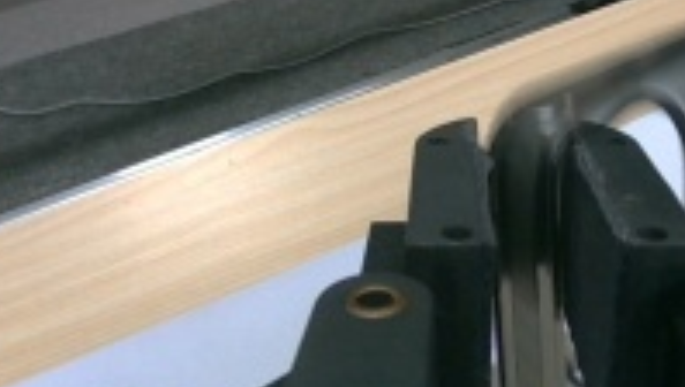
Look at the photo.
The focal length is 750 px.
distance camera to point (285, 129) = 0.379 m.
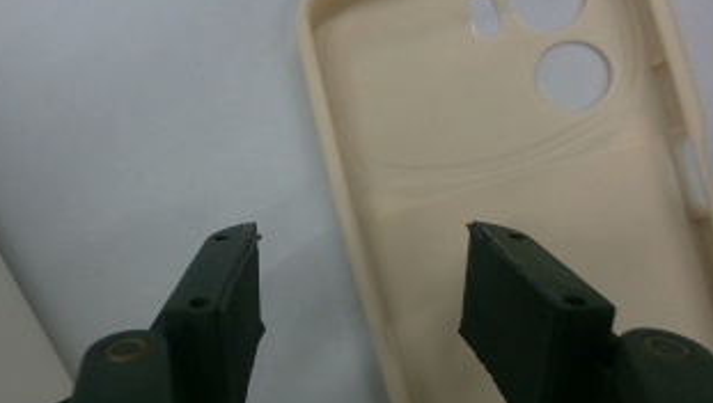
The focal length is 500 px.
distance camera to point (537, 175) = 0.127 m.
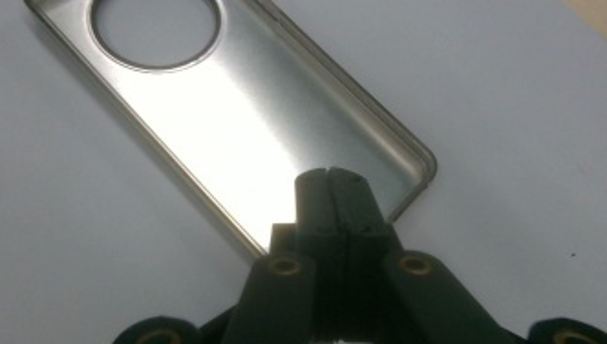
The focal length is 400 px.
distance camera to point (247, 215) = 0.148 m.
